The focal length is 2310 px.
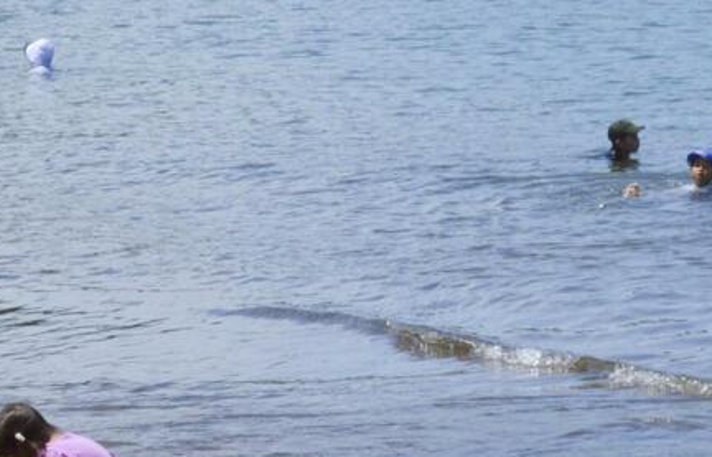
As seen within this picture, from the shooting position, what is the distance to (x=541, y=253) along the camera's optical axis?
19252mm

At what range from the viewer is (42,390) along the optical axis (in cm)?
1436

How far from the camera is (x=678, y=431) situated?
13.3 metres

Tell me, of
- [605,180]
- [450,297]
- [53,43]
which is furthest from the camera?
[53,43]

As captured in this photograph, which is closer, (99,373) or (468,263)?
(99,373)

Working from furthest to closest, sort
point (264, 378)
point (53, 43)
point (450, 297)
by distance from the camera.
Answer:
point (53, 43) > point (450, 297) > point (264, 378)

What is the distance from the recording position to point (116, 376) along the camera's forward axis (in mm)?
14745

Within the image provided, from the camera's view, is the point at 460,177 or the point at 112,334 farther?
the point at 460,177

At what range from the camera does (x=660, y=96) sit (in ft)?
99.3

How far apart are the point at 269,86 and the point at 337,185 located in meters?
8.41

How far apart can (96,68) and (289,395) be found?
19.7 meters

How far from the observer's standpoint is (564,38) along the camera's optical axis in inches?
1478

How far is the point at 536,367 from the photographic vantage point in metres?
15.1

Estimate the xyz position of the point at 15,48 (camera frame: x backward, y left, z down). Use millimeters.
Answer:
(-36370, 5385, -2843)

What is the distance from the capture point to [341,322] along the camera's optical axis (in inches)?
656

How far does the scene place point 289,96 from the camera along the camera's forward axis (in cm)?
2998

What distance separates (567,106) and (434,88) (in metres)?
2.41

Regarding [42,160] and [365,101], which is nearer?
[42,160]

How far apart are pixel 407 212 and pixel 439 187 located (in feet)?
4.47

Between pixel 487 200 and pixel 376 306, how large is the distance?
16.0 feet

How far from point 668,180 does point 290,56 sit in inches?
506

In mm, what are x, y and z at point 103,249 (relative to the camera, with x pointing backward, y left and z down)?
(-19466, 2133, 183)

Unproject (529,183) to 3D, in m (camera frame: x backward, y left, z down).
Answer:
(-22.77, -1.69, -0.44)
